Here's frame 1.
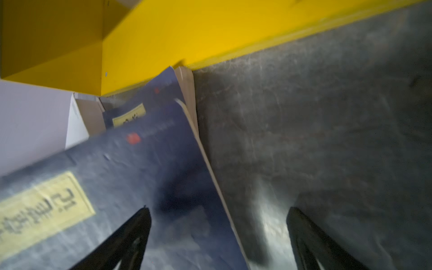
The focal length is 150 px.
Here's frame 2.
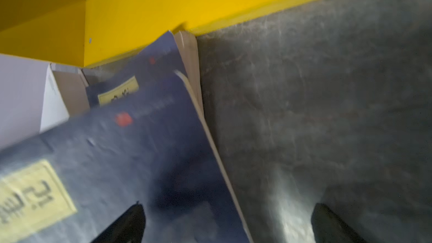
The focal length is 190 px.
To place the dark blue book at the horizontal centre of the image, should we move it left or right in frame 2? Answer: right
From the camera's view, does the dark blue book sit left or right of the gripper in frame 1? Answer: left
